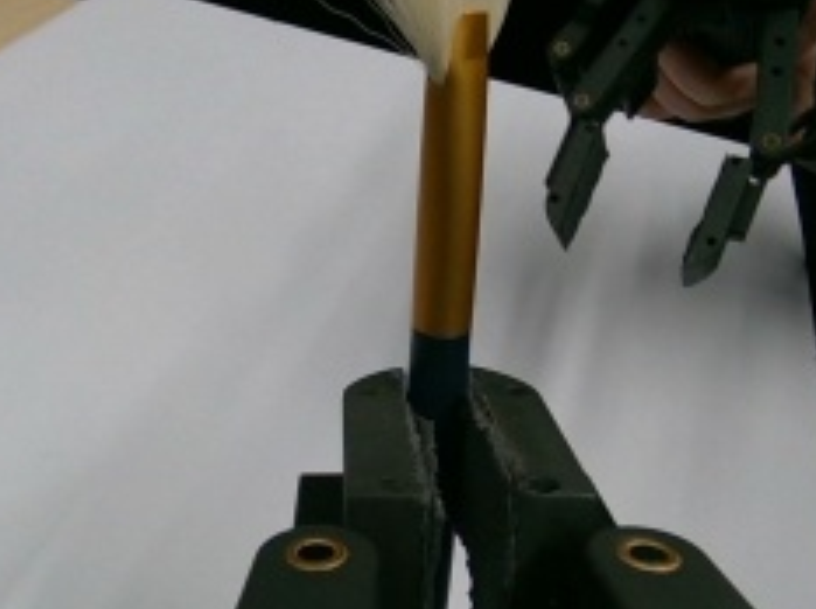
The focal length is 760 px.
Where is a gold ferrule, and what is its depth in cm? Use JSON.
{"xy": [453, 145], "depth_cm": 8.7}
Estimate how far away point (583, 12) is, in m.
0.26
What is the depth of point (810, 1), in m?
0.25
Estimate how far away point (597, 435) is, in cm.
32.1
